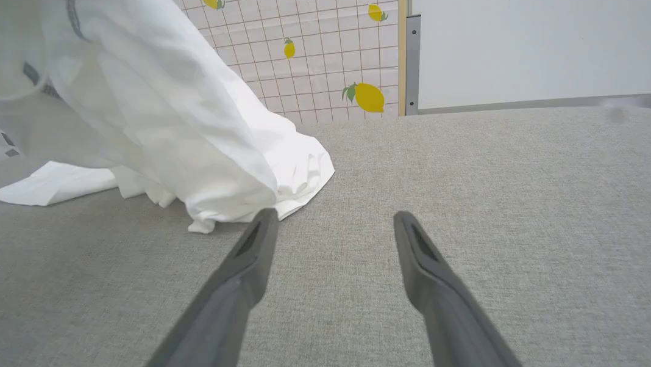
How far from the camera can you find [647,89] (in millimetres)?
907

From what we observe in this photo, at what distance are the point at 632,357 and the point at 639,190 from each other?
15.1cm

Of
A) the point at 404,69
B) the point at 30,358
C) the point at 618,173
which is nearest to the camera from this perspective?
the point at 30,358

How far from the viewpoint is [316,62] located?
825 mm

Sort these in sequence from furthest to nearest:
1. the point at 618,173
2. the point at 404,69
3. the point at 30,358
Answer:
1. the point at 404,69
2. the point at 618,173
3. the point at 30,358

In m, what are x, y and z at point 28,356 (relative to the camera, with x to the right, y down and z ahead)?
(-0.175, 0.102, 0.166)

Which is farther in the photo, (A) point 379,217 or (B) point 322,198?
(B) point 322,198

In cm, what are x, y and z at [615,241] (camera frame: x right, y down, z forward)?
(18.6, 3.7, 18.6)

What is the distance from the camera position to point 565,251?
18.4cm

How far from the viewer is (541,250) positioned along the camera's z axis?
0.19 metres

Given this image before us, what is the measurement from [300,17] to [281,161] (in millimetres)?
669

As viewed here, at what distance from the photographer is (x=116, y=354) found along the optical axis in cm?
16.0

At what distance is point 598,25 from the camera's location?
833 mm

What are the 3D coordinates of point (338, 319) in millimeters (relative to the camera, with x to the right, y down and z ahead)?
(7, 74, 161)

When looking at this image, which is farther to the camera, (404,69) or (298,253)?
(404,69)

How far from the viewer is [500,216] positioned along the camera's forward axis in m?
0.21

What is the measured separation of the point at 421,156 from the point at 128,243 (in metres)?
0.26

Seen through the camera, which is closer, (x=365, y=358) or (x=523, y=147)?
(x=365, y=358)

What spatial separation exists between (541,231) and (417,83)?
89.1 cm

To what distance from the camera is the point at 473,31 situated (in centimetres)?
89.1

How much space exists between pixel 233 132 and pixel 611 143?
0.34m

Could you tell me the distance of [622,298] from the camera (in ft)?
0.51

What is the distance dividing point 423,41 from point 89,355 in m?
1.03
